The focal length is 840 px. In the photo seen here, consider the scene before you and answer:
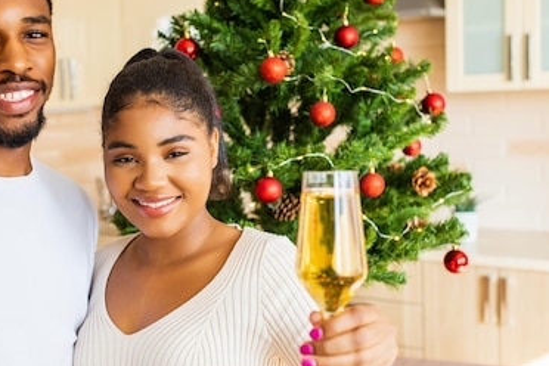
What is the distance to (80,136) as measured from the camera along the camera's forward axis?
463 cm

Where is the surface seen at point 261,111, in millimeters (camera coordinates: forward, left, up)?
(1920, 29, 162)

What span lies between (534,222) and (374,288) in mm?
855

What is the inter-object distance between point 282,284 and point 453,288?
103 inches

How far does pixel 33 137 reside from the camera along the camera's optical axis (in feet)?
4.34

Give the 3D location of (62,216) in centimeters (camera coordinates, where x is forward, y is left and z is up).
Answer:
(140, 36, -6)

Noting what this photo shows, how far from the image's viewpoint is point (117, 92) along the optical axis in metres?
1.28

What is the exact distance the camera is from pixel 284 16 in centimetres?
179

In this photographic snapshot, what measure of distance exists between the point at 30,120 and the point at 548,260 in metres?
2.69

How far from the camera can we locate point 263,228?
6.10ft

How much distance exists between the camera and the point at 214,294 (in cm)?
123

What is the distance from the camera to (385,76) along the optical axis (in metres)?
1.82

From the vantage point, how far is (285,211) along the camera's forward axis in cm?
185

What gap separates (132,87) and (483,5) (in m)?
2.76

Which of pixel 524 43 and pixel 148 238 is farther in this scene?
pixel 524 43

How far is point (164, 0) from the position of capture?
4.20 metres

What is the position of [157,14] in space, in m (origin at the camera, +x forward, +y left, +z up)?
(4.19, 0.59, 0.84)

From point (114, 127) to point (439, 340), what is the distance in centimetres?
277

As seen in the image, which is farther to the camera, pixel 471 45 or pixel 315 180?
pixel 471 45

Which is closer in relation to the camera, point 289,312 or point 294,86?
point 289,312

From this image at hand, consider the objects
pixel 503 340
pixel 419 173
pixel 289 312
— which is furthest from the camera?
pixel 503 340

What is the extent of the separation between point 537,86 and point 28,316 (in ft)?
9.40

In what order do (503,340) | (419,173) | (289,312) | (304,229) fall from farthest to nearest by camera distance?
(503,340) → (419,173) → (289,312) → (304,229)
